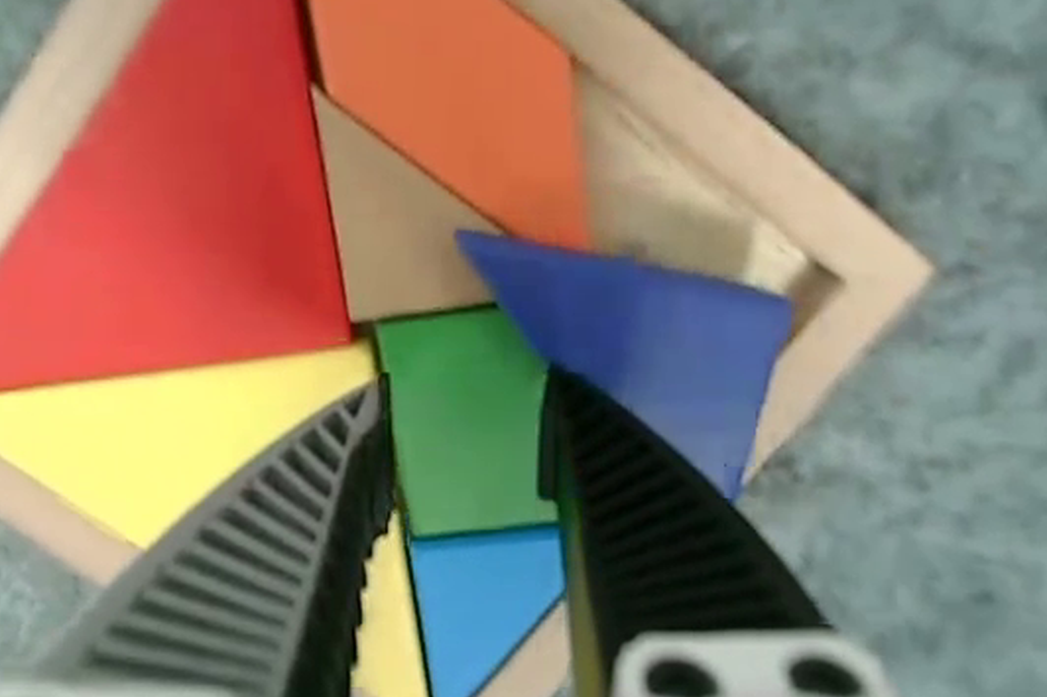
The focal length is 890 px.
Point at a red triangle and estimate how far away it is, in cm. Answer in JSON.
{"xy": [174, 247], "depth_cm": 12.2}
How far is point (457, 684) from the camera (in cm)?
14.3
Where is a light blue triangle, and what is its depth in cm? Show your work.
Position in the image: (489, 587)
Opposite edges: (423, 634), (540, 621)
Apparent size = √((540 − 423)² + (634 − 621)²) = 118 px
True size ≈ 1.8 cm
Distance = focal length × true size / apparent size = 890 × 1.8 / 118 = 13.6 cm
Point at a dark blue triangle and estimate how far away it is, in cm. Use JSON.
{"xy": [681, 345], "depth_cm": 12.1}
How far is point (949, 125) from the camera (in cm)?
11.6
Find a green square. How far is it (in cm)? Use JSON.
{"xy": [467, 377], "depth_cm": 12.6}
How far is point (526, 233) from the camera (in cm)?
12.0
